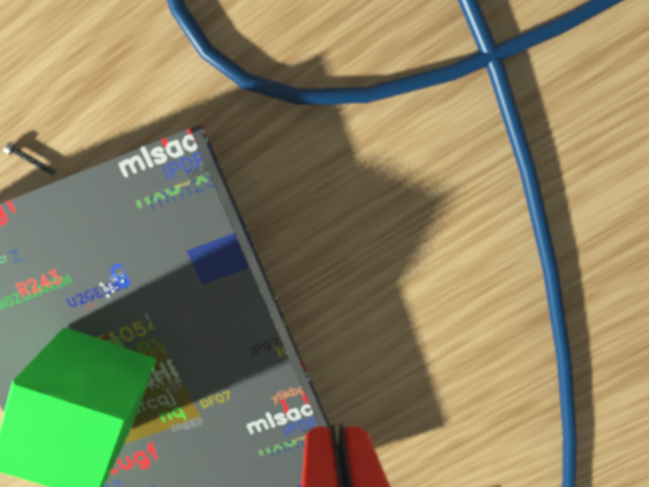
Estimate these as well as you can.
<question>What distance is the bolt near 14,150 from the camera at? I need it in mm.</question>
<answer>189 mm</answer>
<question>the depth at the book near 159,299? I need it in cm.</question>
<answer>18.9 cm</answer>
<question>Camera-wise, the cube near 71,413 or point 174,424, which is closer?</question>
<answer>the cube near 71,413</answer>
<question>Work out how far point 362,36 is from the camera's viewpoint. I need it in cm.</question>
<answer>19.0 cm</answer>
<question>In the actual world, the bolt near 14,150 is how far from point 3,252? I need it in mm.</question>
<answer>43 mm</answer>
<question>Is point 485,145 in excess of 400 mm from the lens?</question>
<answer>no</answer>
